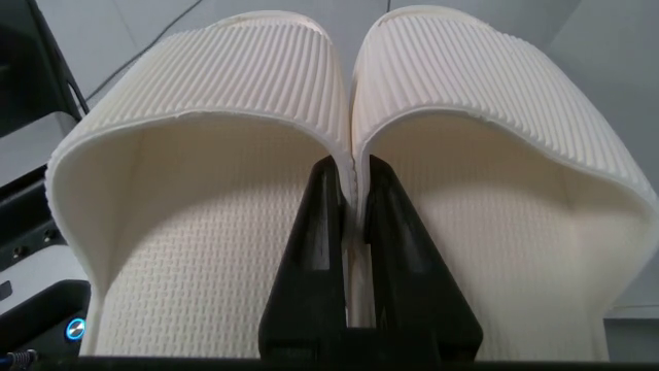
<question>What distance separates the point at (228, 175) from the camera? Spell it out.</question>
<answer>one hundred forty-nine millimetres</answer>
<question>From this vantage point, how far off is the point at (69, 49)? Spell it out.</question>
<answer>eight hundred eighty-five millimetres</answer>
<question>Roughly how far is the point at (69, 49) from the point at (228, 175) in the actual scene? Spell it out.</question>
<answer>one thousand thirty-nine millimetres</answer>
